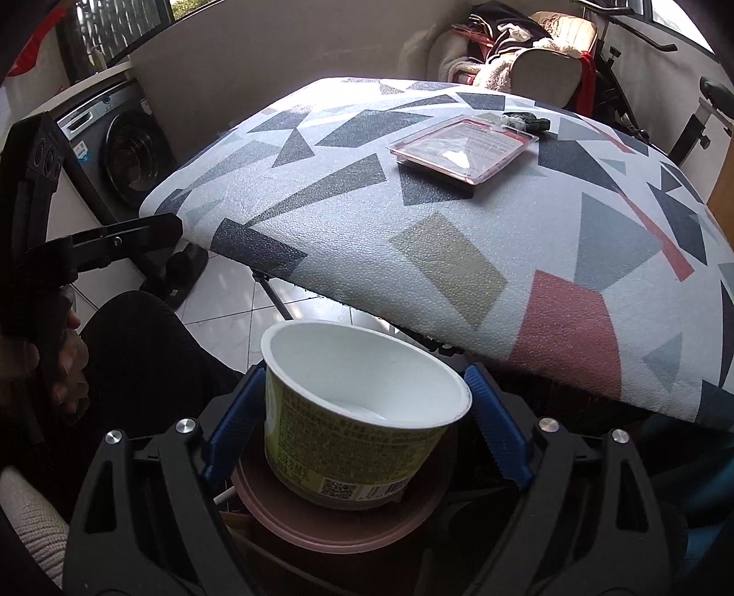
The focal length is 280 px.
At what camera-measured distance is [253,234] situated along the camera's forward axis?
0.756 feet

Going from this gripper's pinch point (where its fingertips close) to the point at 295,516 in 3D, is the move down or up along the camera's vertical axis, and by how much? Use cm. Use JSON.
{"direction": "down", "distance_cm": 22.0}

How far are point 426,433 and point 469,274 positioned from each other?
0.119 metres

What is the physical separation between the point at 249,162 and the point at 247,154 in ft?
0.129

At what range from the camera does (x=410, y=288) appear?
0.176 meters

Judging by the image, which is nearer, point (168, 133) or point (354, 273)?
point (354, 273)

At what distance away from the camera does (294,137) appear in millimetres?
351

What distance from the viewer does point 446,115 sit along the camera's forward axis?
13.62 inches

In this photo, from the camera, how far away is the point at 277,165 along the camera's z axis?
0.304 m

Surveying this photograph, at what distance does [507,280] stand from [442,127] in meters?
0.221

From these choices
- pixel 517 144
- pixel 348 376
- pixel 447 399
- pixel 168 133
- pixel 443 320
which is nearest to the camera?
pixel 447 399

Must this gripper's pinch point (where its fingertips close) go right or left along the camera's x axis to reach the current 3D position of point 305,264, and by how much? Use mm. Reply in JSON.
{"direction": "left", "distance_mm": 46}

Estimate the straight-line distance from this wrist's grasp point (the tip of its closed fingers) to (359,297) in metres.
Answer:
0.066

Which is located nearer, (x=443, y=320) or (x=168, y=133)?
(x=443, y=320)

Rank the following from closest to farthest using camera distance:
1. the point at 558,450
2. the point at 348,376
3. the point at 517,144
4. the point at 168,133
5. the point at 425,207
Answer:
the point at 558,450
the point at 348,376
the point at 425,207
the point at 517,144
the point at 168,133

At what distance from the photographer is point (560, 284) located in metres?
0.158

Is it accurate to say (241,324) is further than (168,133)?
No

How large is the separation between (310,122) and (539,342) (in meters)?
0.433

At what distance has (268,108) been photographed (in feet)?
1.602

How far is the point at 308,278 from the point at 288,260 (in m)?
0.024

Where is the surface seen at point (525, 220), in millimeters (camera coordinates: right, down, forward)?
(127, -59, 196)

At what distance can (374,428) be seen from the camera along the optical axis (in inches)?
2.88

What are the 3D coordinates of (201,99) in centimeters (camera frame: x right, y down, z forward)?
(-77.2, -90.6, 91.0)

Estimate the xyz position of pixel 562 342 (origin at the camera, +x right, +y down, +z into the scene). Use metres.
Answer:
(0.116, 0.029, 0.138)

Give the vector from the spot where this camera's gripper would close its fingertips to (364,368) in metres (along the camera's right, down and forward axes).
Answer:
(-0.003, 0.001, 0.009)

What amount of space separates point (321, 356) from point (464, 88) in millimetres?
608

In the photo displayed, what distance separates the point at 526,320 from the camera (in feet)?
0.491
